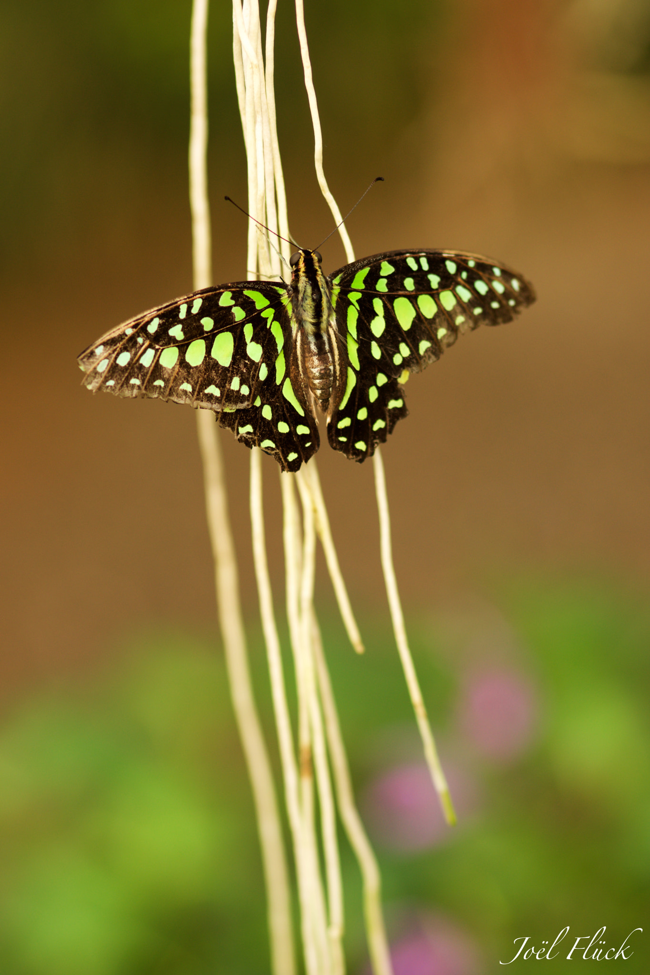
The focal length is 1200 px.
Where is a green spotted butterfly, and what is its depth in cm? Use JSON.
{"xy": [309, 347], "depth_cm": 23.8}
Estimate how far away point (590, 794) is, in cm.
35.2
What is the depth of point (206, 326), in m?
0.235
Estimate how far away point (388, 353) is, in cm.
25.0
